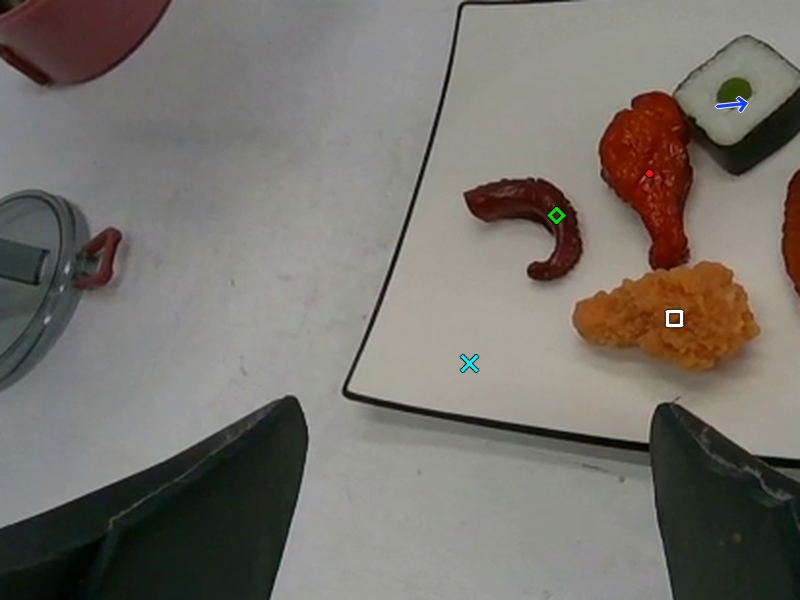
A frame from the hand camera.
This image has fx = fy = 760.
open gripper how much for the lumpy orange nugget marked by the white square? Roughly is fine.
about 35 mm

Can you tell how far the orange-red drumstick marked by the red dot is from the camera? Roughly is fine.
about 300 mm

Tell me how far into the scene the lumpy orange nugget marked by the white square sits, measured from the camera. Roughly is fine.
about 260 mm

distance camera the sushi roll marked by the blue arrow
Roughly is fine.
about 295 mm

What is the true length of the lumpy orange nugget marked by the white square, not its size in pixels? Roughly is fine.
about 56 mm

